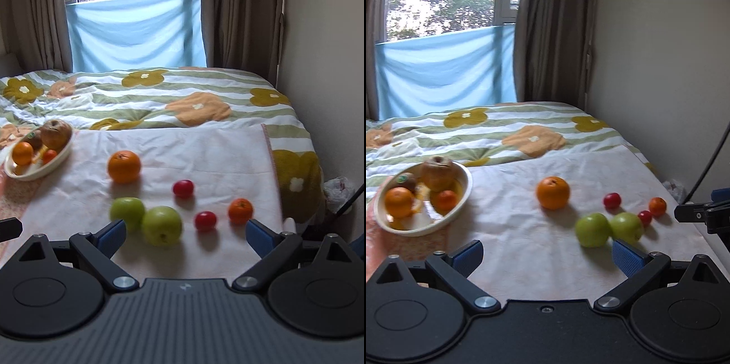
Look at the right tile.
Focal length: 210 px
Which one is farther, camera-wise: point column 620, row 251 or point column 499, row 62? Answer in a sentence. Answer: Between point column 620, row 251 and point column 499, row 62, the more distant from the lens is point column 499, row 62.
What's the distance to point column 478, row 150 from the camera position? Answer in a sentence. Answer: Looking through the camera, point column 478, row 150 is about 34.2 inches away.
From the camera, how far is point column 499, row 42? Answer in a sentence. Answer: From the look of it, point column 499, row 42 is 51.1 inches from the camera.
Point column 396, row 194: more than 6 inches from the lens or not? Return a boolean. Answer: True
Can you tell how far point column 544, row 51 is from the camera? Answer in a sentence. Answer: Seen from the camera, point column 544, row 51 lies at a depth of 51.2 inches.
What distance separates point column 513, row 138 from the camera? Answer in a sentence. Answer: Point column 513, row 138 appears at a camera distance of 37.8 inches.
